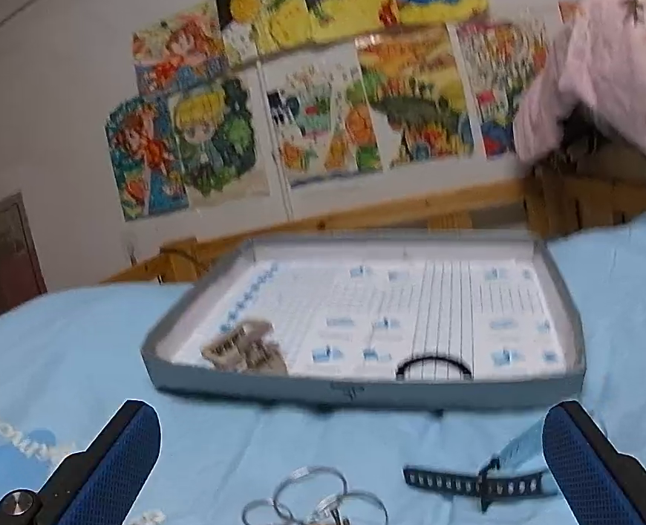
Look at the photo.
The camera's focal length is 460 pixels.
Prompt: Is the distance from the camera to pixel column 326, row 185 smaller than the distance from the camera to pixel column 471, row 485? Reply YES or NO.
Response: NO

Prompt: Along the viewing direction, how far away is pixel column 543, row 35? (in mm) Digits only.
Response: 1045

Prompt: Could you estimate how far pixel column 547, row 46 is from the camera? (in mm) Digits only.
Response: 1054

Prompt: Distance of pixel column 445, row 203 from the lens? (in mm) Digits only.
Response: 1164

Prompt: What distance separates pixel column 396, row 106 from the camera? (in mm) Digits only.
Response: 1170

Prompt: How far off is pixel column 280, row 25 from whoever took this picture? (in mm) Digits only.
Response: 1167

